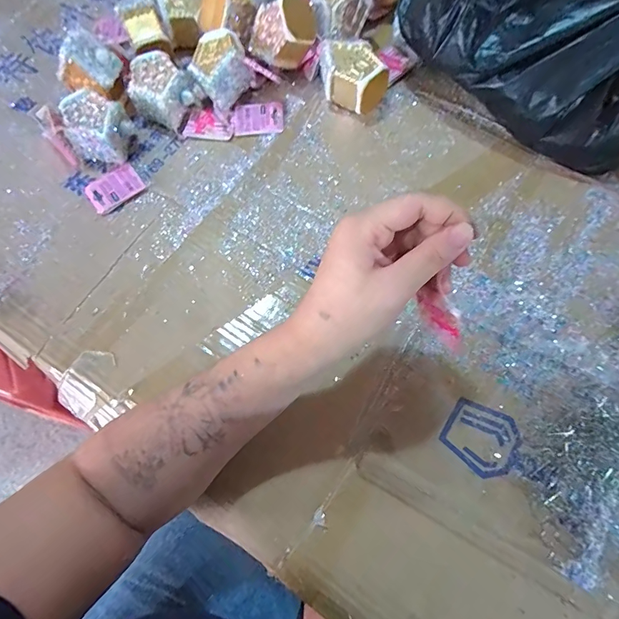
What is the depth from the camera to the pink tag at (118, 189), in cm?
46.6
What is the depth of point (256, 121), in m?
0.492
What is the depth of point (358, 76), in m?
0.456
